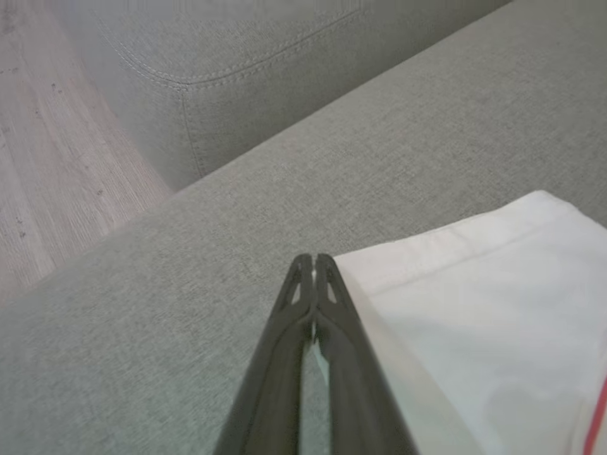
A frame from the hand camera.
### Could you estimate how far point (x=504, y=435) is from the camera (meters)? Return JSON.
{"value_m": 0.106}

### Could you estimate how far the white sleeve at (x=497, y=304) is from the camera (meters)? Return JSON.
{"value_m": 0.127}

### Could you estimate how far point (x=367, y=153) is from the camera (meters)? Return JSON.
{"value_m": 0.180}

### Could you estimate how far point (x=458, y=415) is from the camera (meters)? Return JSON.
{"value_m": 0.109}

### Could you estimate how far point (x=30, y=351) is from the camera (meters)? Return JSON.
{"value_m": 0.150}

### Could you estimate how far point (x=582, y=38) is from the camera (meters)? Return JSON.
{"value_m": 0.203}

